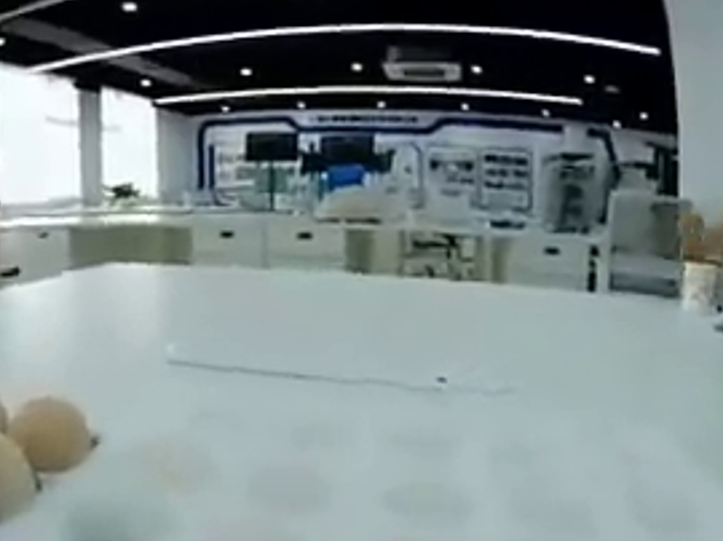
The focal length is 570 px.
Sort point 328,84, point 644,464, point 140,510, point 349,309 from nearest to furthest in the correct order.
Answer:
point 140,510 → point 644,464 → point 349,309 → point 328,84

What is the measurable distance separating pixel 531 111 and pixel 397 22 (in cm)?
212.3

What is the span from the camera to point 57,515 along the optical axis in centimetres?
16.5

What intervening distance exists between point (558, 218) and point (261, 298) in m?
2.878

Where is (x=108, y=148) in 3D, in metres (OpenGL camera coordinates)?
(-2.720, 1.417, -5.713)

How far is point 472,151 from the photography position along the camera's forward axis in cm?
651.6

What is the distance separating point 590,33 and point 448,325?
18.008 ft

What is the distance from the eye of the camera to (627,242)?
2.750 metres

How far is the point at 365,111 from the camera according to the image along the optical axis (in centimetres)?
651.5

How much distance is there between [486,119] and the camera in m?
6.479

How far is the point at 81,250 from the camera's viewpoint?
303.7cm

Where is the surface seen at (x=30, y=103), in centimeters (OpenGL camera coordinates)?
(-340.7, 192.7, -513.9)

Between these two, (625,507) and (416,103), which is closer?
(625,507)

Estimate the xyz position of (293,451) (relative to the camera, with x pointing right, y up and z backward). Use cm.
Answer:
(-2.9, -8.1, -24.4)

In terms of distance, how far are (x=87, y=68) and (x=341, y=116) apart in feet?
9.717

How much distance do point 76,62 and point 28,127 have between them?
0.893 metres

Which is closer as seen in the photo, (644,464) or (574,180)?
(644,464)

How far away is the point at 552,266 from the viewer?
2.659 metres

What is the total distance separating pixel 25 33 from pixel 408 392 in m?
5.889

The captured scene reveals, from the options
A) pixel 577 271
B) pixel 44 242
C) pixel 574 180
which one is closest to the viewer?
pixel 577 271

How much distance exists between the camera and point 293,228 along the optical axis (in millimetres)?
2794

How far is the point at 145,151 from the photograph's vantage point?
6.064 metres

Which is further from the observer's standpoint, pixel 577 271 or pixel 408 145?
pixel 408 145
